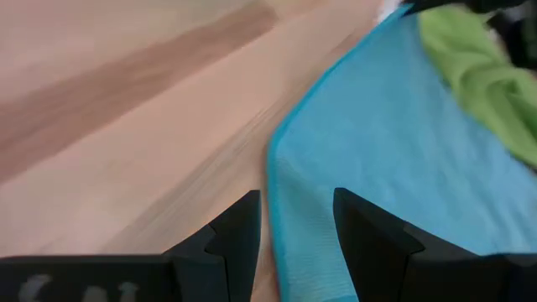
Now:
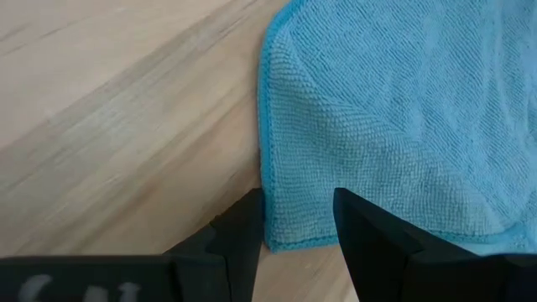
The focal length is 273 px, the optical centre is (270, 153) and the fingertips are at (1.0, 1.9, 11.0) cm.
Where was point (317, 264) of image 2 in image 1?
out of view
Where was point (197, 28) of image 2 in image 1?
[221, 149]
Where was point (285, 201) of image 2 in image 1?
[296, 269]
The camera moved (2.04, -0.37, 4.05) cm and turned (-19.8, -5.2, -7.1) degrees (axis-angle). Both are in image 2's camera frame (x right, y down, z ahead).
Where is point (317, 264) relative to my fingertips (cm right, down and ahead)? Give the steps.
Match in image 1: out of view, so can't triangulate
Depth: about 11.3 cm
Right of the camera = (x - centre x) * depth / focal length = (317 - 270) * 11.3 / 273 = 1.9 cm
Down from the camera = (y - centre y) * depth / focal length = (264 - 153) * 11.3 / 273 = 4.6 cm
From the fingertips = (right, down, depth) - fingertips = (1.9, 4.6, 11.3) - (1.0, 1.9, 11.0) = (0.9, 2.7, 0.3) cm
Between the fingers? no
